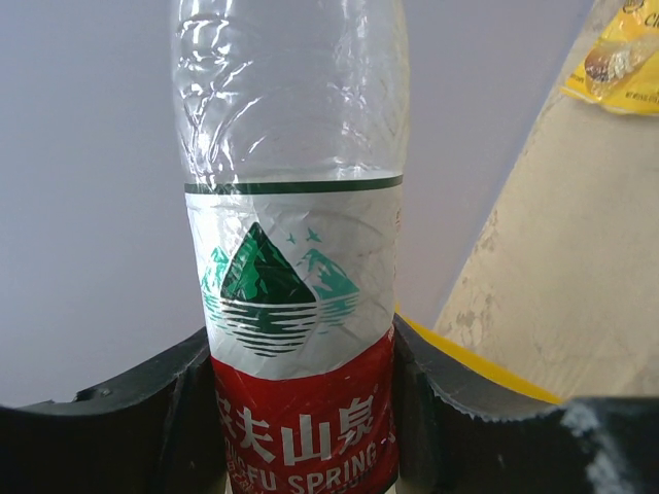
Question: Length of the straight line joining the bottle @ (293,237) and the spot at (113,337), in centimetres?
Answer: 66.0 centimetres.

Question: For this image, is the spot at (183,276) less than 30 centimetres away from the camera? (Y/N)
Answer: N.

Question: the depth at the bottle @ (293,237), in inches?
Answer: 3.2 inches.

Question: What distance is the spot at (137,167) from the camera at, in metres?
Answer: 0.552 metres.

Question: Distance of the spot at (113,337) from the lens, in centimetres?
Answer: 62.8 centimetres.

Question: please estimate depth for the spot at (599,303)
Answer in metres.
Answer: 0.404 metres.

